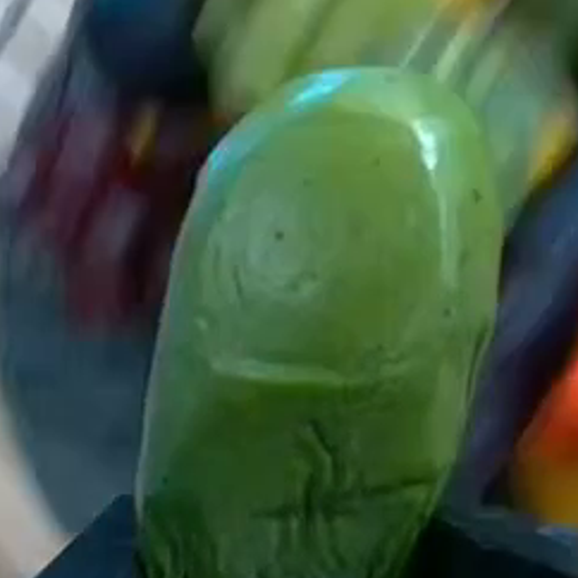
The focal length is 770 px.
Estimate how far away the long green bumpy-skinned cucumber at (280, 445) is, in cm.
8.1
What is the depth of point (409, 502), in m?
0.079
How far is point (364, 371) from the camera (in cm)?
7.4
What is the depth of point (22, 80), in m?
0.338
